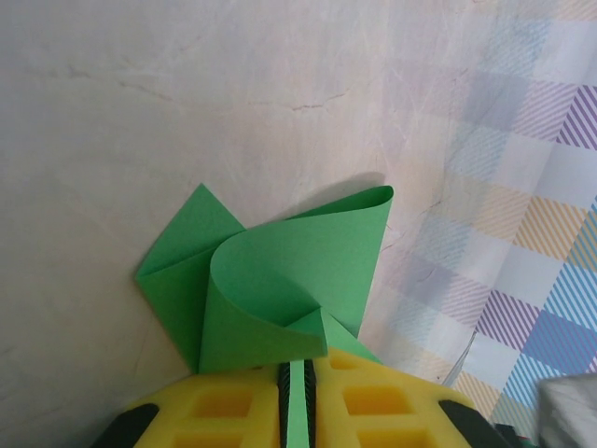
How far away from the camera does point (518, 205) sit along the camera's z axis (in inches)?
17.70

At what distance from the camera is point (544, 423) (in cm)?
12.2

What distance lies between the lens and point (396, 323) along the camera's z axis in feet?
0.61

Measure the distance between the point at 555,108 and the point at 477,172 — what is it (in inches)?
10.75

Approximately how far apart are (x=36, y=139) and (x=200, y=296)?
0.04 meters

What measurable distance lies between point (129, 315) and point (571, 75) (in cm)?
49.2

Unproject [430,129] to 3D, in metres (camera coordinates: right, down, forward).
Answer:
(0.047, -0.033, 0.126)

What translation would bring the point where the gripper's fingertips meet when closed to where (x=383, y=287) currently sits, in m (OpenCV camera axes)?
(0.036, -0.010, 0.056)

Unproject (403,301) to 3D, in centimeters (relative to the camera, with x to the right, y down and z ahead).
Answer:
(5.5, 3.8, 18.2)

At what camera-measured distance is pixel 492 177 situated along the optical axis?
249 mm

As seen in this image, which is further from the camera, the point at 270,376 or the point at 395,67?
the point at 395,67

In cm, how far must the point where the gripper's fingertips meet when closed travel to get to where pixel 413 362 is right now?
20.8

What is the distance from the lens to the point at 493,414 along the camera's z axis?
64.9 cm

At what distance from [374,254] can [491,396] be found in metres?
0.70

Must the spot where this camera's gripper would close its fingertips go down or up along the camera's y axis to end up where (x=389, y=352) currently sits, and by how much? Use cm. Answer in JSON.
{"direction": "down", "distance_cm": 3.4}

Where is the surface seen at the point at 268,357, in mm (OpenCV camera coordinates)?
(-5, 25, 69)

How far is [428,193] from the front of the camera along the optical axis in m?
0.15

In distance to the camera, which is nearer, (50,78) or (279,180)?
(50,78)

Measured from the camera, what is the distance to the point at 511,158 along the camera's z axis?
28.3 centimetres

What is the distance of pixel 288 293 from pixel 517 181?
35.4 centimetres

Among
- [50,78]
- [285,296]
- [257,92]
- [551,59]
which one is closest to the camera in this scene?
[50,78]

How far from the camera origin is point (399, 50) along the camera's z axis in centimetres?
9.1

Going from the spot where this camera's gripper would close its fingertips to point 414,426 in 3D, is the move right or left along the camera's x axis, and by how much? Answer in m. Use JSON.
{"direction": "right", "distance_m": 0.018}

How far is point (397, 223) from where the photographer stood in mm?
135

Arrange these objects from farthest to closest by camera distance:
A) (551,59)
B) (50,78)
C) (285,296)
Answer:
(551,59) → (285,296) → (50,78)

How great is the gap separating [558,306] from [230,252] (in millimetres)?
676
